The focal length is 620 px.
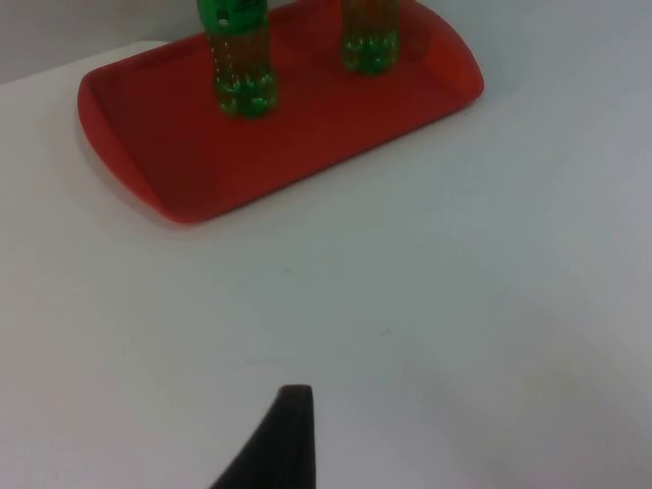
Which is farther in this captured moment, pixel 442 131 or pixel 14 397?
pixel 442 131

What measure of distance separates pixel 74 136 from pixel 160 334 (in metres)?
0.258

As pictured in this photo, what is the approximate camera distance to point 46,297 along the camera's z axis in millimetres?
482

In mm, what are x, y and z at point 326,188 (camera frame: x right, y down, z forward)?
(-3, -60, 555)

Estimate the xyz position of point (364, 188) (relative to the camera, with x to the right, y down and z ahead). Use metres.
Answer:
(0.030, -0.059, 0.555)

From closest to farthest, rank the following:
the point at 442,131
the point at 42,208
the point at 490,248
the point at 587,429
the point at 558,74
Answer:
the point at 587,429 → the point at 490,248 → the point at 42,208 → the point at 442,131 → the point at 558,74

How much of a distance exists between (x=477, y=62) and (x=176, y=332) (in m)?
0.437

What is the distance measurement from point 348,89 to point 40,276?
34.3 cm

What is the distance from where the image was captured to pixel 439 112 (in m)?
0.612

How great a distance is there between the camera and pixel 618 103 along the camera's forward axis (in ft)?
2.059

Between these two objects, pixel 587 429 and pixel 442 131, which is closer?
pixel 587 429

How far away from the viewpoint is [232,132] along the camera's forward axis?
600mm

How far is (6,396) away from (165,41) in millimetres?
457

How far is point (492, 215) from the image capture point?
0.532m

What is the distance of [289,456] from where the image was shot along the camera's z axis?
0.289 feet

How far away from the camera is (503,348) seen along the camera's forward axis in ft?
1.469

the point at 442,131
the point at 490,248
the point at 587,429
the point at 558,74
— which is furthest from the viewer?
the point at 558,74

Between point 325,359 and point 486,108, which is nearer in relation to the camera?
point 325,359

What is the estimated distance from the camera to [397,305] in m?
0.473

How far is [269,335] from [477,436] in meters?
0.159

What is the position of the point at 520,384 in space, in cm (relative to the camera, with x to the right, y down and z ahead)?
(13.0, 8.8, 43.0)

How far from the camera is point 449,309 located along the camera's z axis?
0.470m

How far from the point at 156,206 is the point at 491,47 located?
0.414 metres
